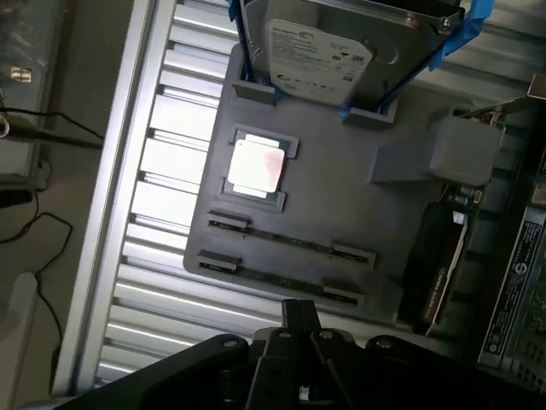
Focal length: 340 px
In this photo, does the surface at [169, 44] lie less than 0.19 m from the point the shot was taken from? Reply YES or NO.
NO.
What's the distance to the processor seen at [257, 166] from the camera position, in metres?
~0.281 m.
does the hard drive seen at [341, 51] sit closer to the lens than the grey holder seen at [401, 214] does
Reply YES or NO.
YES.
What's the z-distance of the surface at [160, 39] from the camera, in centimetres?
~29.7 cm.
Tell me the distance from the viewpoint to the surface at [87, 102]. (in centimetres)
~110.3 cm.
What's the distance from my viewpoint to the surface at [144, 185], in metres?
~0.306 m.
